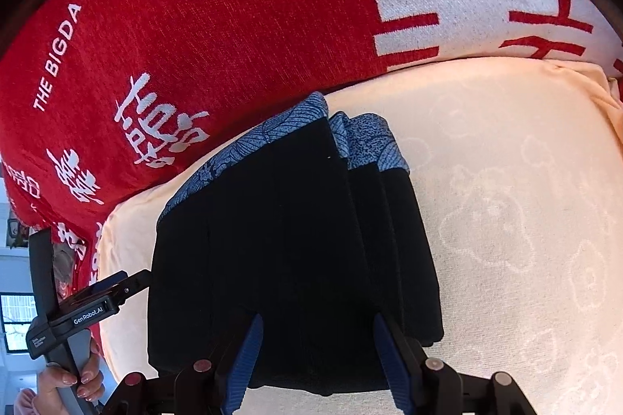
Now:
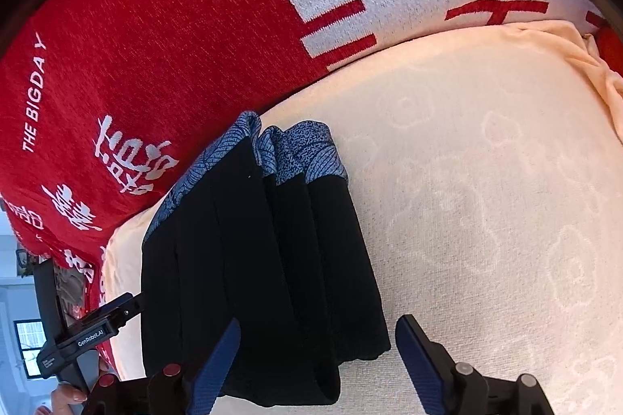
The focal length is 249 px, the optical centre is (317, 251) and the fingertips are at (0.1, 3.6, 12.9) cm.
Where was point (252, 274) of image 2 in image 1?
[323, 254]
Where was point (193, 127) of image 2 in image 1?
[239, 100]
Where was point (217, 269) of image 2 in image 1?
[274, 247]
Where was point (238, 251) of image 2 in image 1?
[307, 229]
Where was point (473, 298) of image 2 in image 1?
[512, 294]
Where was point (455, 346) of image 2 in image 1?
[495, 337]
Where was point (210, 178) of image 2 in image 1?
[269, 151]
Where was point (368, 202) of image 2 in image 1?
[422, 200]
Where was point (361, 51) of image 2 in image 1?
[421, 60]
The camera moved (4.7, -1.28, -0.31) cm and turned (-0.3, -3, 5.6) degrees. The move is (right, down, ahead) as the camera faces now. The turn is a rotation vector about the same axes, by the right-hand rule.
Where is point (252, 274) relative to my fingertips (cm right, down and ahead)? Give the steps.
Match in image 1: (323, 254)
Lens distortion: small
Corrected for the turn = (323, 254) rotated by (0.3, 3, -5.6) degrees = (336, 251)
Shift in x = 336 - 252 = 84 px
Pixels from centre = 336 - 317 = 19 px
Depth = (focal length × move right - pixels from centre × move ahead) / shift = (249 × 4.7 - 19 × (-0.31)) / 84 = (1170.3 - (-5.89)) / 84 = 1176.19 / 84 = 14.0 cm
Right of the camera = (x - centre x) × depth / focal length = (252 - 317) × 14.0 / 249 = -3.7 cm
Down from the camera = (y - centre y) × depth / focal length = (274 - 251) × 14.0 / 249 = 1.3 cm
Offset = (right, down, depth) - fingertips = (-3.7, 1.3, 14.0) - (0.1, 3.6, 12.9) = (-3.8, -2.3, 1.1) cm
Would closing now pinch that exact spot? no
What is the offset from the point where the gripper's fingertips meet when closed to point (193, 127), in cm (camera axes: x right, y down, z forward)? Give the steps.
Match in image 1: (239, 100)
Lens distortion: too large to triangulate
Depth by eye ≈ 21.4 cm
Right of the camera ≈ -13.1 cm
Down from the camera ≈ -13.2 cm
Offset = (right, down, depth) - fingertips = (-13.1, -13.2, 21.4) - (0.1, 3.6, 12.9) = (-13.2, -16.8, 8.5) cm
Would closing now pinch that exact spot? no
